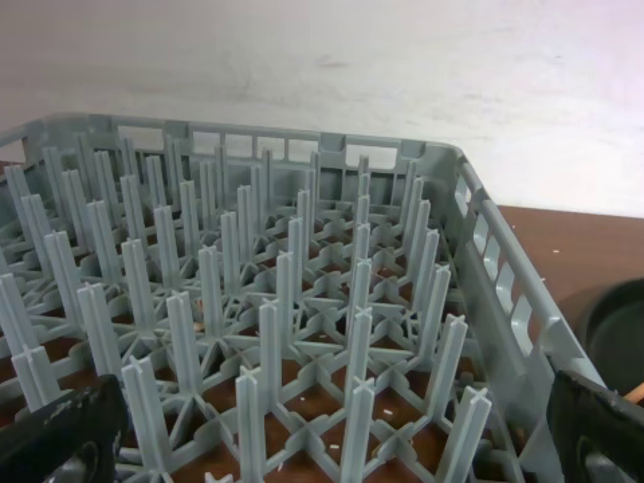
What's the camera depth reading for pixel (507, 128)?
0.566 metres
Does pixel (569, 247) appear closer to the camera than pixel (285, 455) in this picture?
No
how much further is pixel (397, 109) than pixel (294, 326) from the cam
0.227 metres
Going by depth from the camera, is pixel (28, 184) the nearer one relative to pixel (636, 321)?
No
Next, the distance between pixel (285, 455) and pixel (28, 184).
0.388 metres
